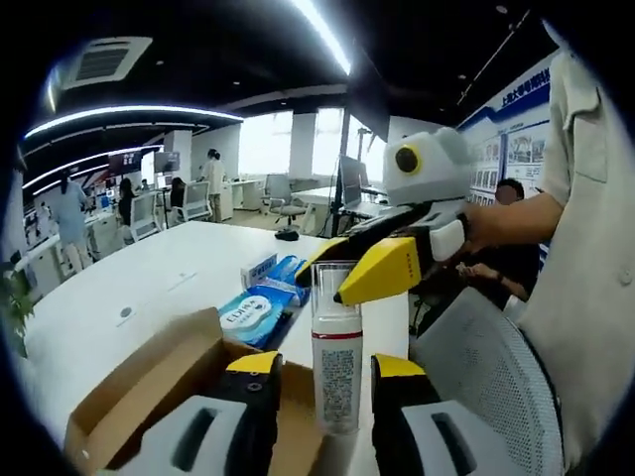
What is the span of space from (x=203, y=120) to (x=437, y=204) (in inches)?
238.20

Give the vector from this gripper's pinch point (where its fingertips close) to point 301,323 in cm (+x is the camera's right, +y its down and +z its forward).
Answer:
(-4.8, 7.5, 26.3)

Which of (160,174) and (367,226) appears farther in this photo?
(160,174)

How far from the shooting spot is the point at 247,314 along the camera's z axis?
1.100 ft

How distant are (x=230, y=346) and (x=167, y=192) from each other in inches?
144.01

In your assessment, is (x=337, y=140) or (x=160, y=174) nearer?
(x=160, y=174)

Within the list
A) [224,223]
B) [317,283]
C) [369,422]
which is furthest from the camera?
[224,223]

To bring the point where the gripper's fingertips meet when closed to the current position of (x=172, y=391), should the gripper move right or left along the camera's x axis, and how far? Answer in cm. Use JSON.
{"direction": "left", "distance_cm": 15.7}

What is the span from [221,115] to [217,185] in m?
2.28

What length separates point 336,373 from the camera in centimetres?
10.2

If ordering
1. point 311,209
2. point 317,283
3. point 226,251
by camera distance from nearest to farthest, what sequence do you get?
point 317,283
point 226,251
point 311,209

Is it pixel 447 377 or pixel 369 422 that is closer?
pixel 369 422

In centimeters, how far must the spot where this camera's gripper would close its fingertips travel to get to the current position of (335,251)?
6.7

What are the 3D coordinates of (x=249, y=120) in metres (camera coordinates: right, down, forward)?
(-2.008, -3.562, 4.257)

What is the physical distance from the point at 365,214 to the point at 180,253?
766 millimetres

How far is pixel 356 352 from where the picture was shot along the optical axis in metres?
0.10

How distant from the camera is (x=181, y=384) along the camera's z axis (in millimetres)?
151

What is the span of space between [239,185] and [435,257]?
491.8 cm

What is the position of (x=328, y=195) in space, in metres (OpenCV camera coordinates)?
(0.016, -0.689, 2.228)

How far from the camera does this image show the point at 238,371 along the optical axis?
7.7cm

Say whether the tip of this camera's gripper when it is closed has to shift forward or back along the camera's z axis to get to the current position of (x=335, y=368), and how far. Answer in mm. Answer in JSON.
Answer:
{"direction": "back", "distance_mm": 22}

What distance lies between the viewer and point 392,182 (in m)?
0.18

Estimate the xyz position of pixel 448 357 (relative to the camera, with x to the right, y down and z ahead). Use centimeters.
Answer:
(18.3, 14.9, 25.1)

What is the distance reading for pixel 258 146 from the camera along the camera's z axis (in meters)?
4.45

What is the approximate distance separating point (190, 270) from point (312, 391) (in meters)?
0.52

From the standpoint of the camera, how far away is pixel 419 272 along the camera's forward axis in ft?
0.35

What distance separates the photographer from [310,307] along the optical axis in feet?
1.43
